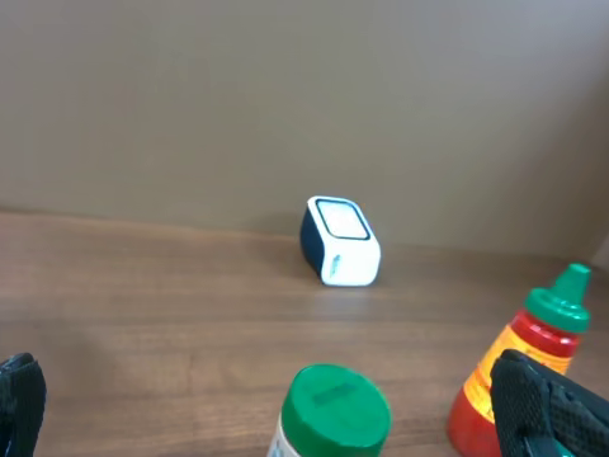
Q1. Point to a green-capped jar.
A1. (336, 409)

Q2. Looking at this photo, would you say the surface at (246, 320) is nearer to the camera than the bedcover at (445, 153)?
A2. Not in view

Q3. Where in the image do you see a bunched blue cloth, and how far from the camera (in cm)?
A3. Not in the image

